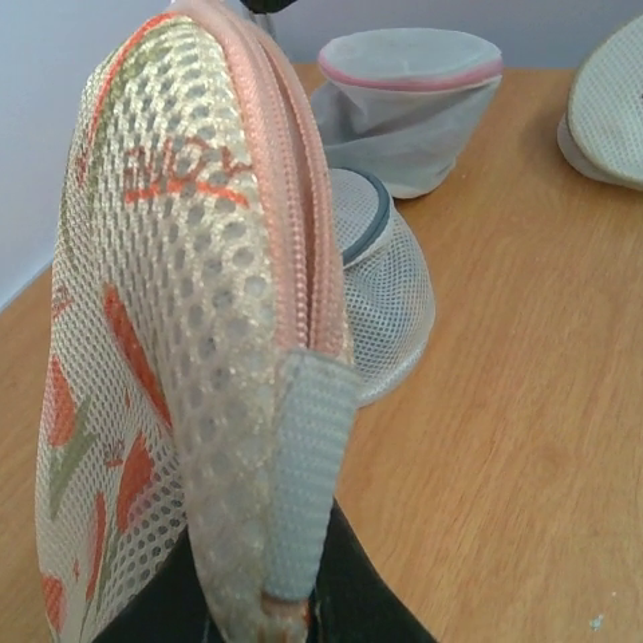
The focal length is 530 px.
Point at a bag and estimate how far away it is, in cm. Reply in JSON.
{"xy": [406, 94], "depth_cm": 44.4}
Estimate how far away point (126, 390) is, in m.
0.108
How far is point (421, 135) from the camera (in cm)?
47.2
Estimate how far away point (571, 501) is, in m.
0.310
